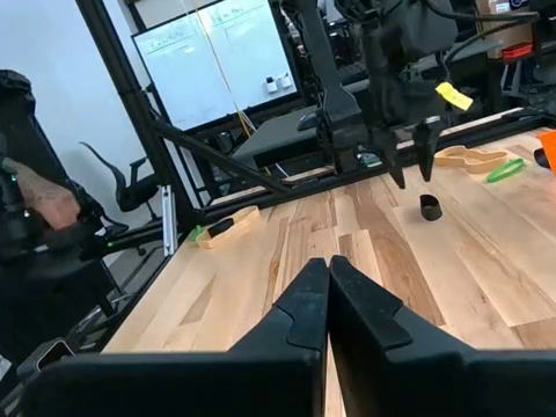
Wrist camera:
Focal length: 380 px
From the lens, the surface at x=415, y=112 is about 0.4 meters away.
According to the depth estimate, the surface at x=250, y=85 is 3.3 meters from the camera.
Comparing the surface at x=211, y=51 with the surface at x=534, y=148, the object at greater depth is the surface at x=211, y=51.
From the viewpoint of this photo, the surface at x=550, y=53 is 2.1 meters away.
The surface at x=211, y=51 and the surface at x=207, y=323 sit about 3.2 meters from each other.
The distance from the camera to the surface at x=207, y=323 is 0.5 meters.
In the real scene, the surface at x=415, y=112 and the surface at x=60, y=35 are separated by 3.5 meters, point to point.
